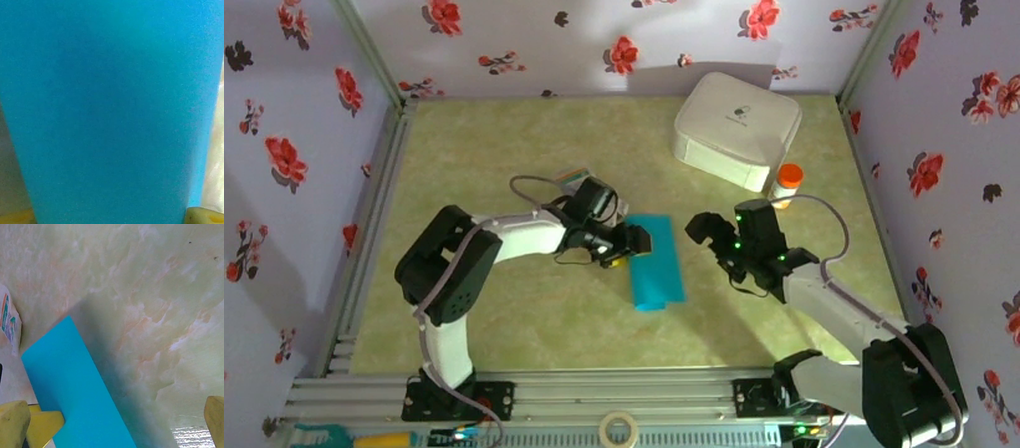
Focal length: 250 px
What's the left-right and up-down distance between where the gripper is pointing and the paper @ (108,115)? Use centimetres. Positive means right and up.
(-0.2, 4.8)

